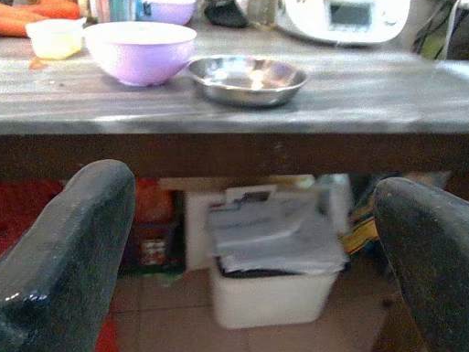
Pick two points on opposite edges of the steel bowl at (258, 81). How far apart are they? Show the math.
Real span ≈ 13.7 cm
Edges: (195, 81), (305, 81)
Span in pixels = 305 - 195 = 110 px
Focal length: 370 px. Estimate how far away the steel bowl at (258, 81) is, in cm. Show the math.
Distance from the camera = focal length * real span / span in pixels = 370 * 13.7 / 110 = 46.1 cm
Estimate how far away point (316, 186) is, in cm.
98.6
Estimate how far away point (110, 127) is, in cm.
38.4
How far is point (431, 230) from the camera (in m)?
0.077
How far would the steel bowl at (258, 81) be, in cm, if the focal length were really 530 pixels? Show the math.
Distance from the camera = focal length * real span / span in pixels = 530 * 13.7 / 110 = 66.0 cm
